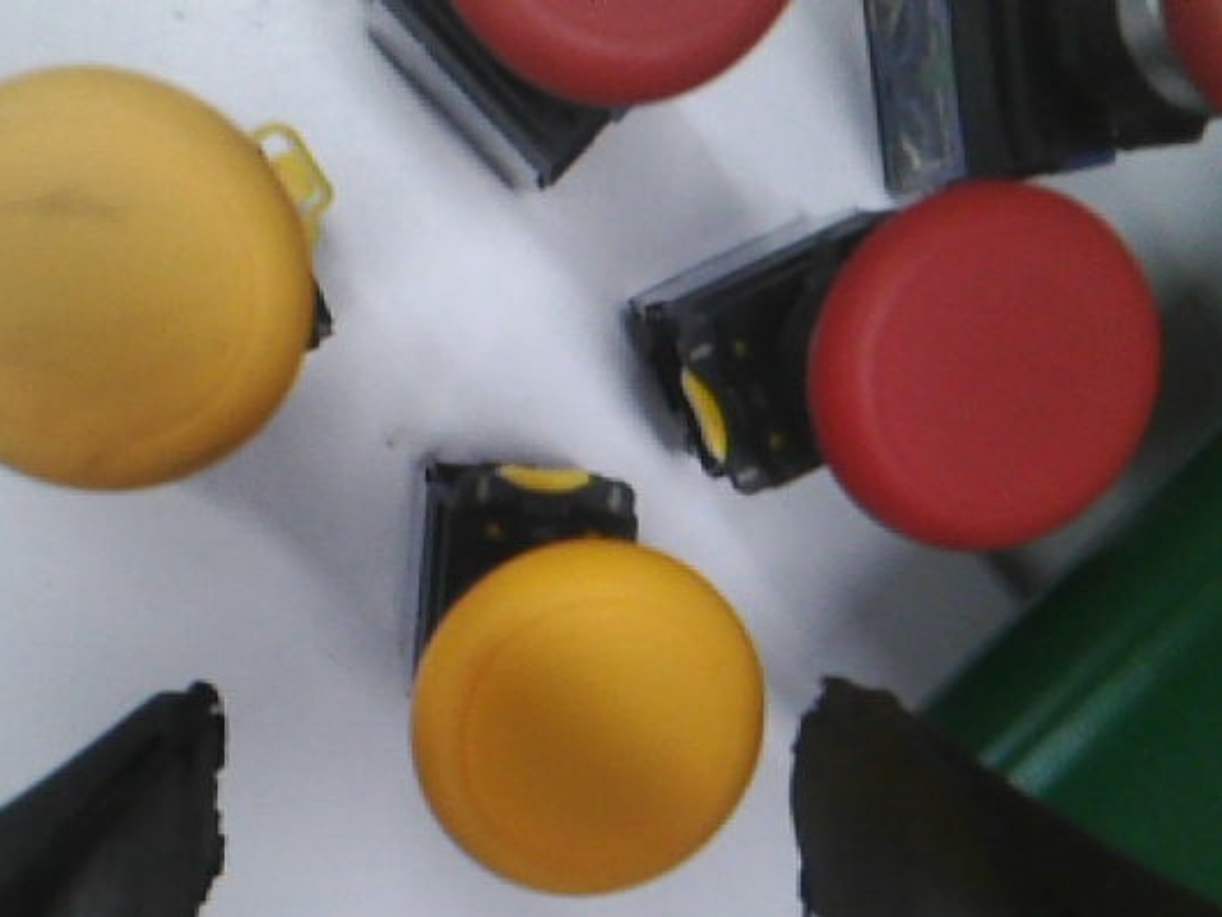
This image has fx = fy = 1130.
1. If this image were split down the middle into two tiles, which tile would hold the red button at column 982, row 357, right or left? Return JSON.
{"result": "right"}
2. Which of the yellow button at column 584, row 716 or the red button at column 982, row 357 leaves more empty space between itself and the top of the image? Return JSON.
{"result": "the yellow button"}
3. Sliding the red button at column 982, row 357 toward the yellow button at column 584, row 716? Push it right or left, as the camera sees it? Return JSON.
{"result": "left"}
